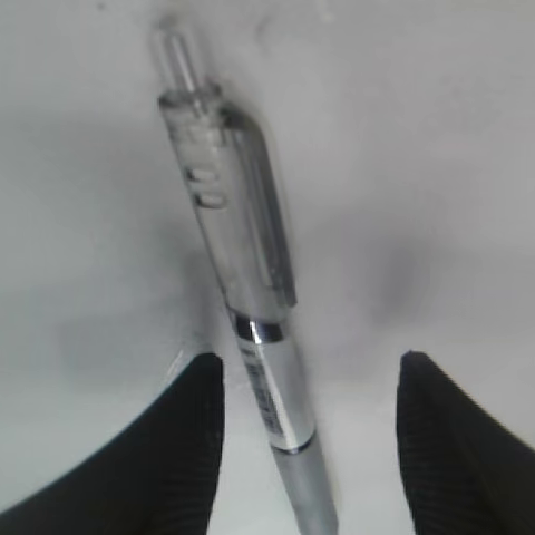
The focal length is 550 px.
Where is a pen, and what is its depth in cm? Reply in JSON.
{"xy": [237, 280], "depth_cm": 10.5}
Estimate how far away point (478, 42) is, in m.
0.097
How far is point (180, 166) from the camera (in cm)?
9.7
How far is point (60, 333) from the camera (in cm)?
11.6
